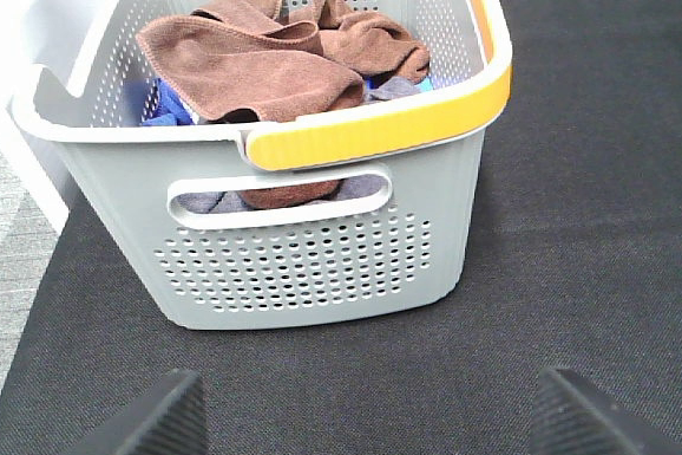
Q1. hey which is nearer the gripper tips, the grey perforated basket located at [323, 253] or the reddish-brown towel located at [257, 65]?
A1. The grey perforated basket.

